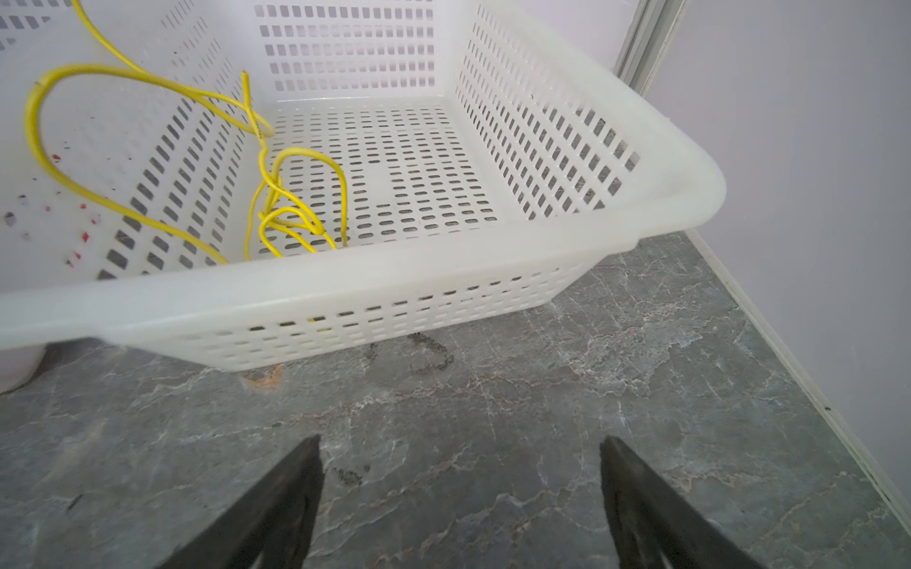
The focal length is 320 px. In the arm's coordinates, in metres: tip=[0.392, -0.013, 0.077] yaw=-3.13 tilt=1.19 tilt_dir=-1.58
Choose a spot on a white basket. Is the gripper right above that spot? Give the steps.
White basket: at (482, 133)
Where the gripper would land: (448, 495)
Offset right in the image ≈ 0.026 m
Offset up in the image ≈ 0.261 m
Image right, in the arm's axes = (cos(yaw), sin(yaw)) = (cos(-3.13), sin(-3.13)) = (-1.000, -0.012)
Image up, in the arm's axes = (-sin(yaw), cos(yaw)) = (0.012, -1.000)
Move = offset right × image right + offset up × image up = 0.026 × (-1.000, -0.012) + 0.261 × (0.012, -1.000) = (-0.023, -0.261) m
Target = tip + move = (0.392, -0.013) + (-0.023, -0.261) = (0.369, -0.274) m
Length of the move = √((-0.023)² + (-0.261)²) = 0.262 m
Lined up (within 0.02 m)? 0.262 ≥ 0.02, so no
